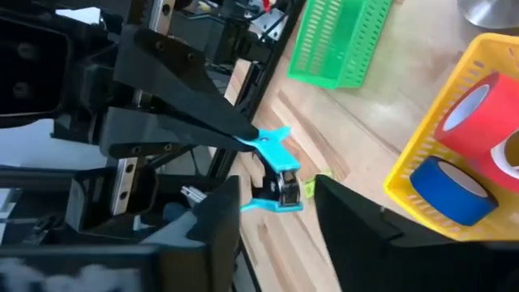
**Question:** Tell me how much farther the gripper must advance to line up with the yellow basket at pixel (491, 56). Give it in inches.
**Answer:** Approximately 5.0 in

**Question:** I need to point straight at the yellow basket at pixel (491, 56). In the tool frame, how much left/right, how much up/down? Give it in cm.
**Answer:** Right: 17.6 cm, up: 5.0 cm

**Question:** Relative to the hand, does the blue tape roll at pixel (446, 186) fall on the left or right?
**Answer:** Right

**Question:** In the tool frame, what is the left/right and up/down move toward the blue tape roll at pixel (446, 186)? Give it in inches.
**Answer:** Right: 5.5 in, down: 1.9 in

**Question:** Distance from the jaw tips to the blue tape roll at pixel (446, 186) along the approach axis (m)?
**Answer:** Approximately 0.089 m

